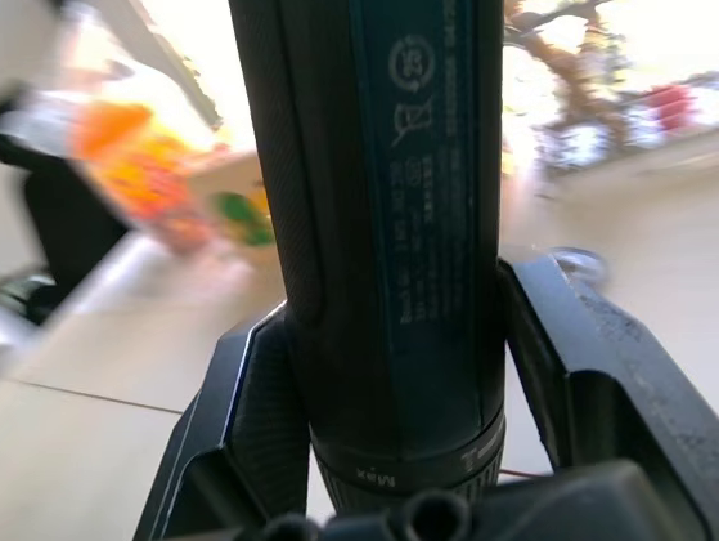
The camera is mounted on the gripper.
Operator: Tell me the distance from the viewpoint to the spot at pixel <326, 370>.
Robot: Approx. 2.9 inches
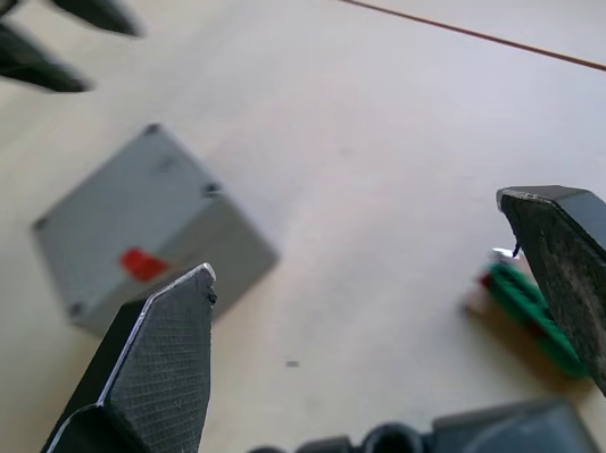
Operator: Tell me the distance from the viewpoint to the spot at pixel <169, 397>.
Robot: Approx. 3.0 inches
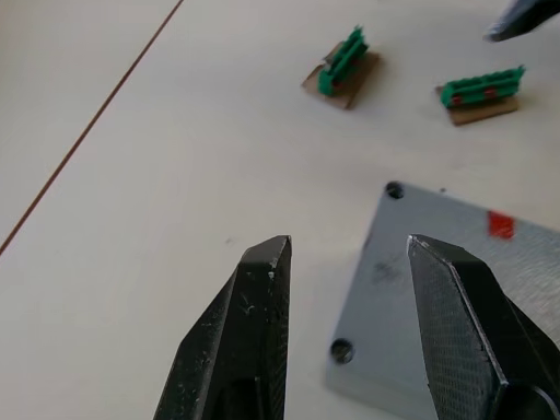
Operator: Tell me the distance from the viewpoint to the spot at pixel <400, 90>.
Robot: Approx. 10.2 inches
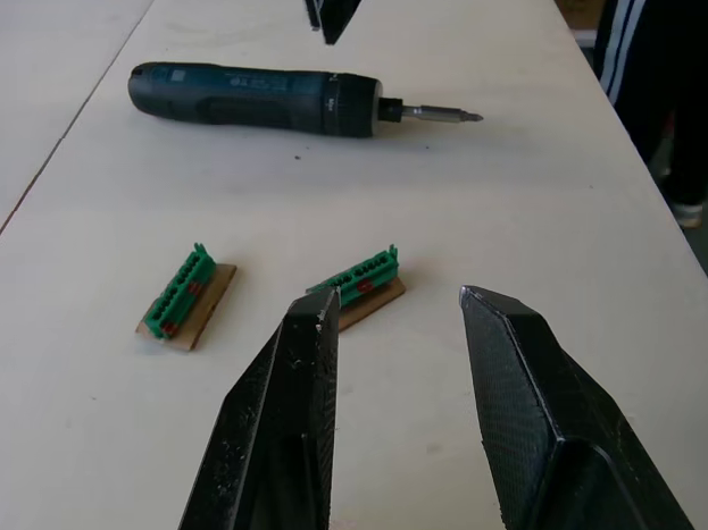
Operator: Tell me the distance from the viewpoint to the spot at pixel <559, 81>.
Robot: Approx. 13.2 inches
